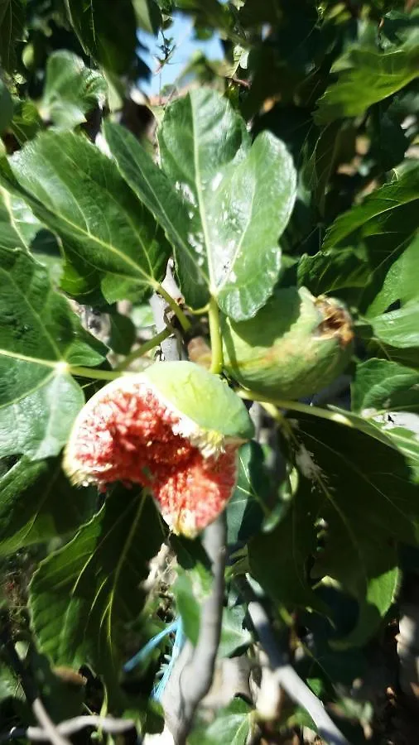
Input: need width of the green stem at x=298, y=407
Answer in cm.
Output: 0.3 centimetres.
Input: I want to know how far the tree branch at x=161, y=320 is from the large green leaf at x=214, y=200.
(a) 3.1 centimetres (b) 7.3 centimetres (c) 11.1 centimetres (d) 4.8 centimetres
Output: b
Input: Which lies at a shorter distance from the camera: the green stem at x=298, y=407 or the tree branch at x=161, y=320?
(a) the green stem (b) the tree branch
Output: a
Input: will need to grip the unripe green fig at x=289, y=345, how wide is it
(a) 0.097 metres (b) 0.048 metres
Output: b
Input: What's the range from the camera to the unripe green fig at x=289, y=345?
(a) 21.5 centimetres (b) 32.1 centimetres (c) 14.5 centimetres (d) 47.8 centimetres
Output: b
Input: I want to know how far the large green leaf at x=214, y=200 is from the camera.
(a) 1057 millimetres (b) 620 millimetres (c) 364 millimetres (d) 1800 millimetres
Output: c
